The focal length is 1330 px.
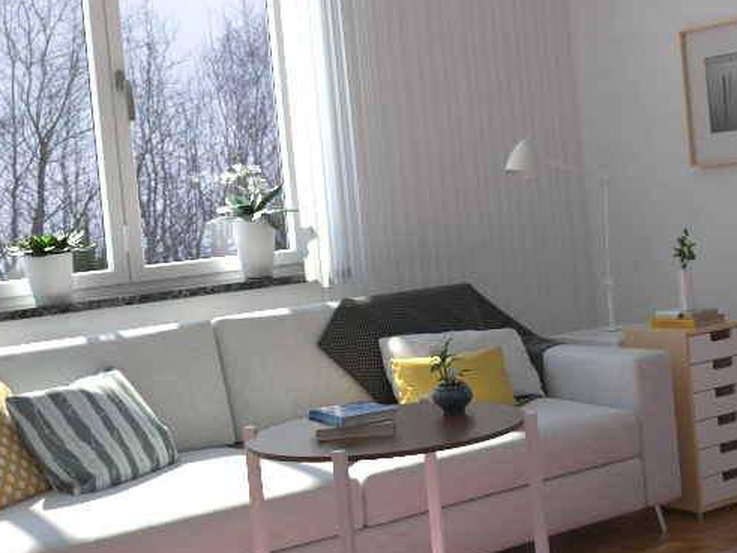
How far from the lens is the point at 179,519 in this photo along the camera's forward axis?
3425 millimetres

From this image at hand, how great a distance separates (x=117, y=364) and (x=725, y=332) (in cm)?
210

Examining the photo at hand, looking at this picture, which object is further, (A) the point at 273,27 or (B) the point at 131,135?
(A) the point at 273,27

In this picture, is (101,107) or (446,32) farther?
(446,32)

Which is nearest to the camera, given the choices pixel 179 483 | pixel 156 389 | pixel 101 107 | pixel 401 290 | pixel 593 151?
pixel 179 483

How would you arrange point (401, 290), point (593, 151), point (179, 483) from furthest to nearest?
1. point (593, 151)
2. point (401, 290)
3. point (179, 483)

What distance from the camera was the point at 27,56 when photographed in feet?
15.2

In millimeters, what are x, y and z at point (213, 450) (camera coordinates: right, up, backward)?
(-471, -531, -4178)

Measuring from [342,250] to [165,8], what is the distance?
3.57 ft

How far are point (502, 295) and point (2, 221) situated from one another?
6.25 feet

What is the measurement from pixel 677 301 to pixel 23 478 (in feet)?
8.79

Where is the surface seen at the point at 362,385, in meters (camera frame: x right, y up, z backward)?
(-0.02, -0.36, -4.51)

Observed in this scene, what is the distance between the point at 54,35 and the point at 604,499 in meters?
2.43

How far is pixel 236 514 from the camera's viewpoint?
3492mm

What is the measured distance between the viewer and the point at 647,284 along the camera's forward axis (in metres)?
5.35

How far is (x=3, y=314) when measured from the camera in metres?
4.30

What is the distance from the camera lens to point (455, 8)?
5.17 metres

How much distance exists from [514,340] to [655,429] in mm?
621

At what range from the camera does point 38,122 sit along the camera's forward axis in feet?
15.2

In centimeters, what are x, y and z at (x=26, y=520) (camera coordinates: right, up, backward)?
(-85, -61, -344)

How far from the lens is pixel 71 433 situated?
12.2 feet

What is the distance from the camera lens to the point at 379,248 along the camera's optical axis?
4.99 metres

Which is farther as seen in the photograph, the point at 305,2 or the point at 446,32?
the point at 446,32
